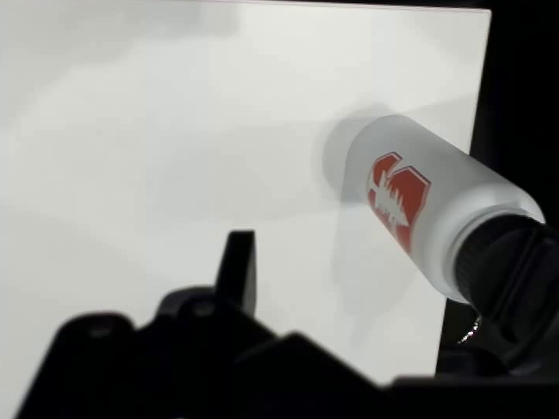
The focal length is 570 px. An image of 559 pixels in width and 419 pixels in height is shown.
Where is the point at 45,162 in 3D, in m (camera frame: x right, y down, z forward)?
(-0.209, -0.042, 0.521)

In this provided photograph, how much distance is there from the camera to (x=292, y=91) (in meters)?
0.534

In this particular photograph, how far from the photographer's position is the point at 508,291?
0.343 meters

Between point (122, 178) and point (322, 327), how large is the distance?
0.899 ft

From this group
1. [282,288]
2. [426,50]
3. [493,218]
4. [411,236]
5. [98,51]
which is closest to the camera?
[493,218]

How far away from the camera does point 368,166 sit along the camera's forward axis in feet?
1.677

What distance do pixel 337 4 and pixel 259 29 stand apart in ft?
0.246

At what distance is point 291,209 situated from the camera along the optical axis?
58.2 centimetres

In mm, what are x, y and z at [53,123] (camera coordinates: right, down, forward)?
(-198, -76, 508)

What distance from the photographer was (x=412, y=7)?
512 millimetres

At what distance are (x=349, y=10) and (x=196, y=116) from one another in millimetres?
170

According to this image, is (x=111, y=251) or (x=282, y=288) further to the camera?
(x=282, y=288)

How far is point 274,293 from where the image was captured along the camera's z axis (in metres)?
0.618

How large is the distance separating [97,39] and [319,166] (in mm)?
233

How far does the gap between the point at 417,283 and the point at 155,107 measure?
343 millimetres

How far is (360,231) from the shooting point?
0.606 metres

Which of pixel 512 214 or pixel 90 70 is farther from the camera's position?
pixel 90 70

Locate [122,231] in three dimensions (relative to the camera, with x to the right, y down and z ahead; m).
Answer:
(-0.151, 0.021, 0.560)

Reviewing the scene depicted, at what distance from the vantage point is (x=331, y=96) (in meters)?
0.542

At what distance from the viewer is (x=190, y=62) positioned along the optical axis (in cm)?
50.8

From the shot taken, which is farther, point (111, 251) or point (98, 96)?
point (111, 251)

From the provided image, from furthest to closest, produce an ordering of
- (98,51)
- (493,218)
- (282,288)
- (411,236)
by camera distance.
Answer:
1. (282,288)
2. (98,51)
3. (411,236)
4. (493,218)

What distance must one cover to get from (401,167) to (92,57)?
277 millimetres
